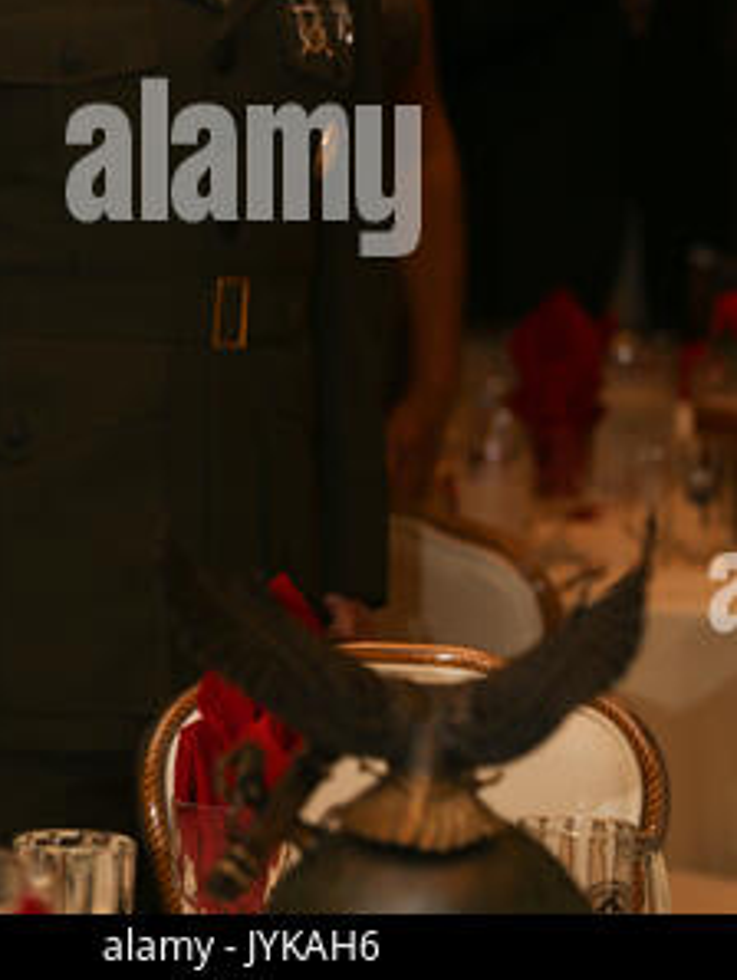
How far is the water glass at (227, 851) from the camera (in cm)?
623.4
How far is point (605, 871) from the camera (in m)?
6.179
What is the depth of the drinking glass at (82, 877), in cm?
613.3
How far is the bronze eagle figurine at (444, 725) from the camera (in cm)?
596.8
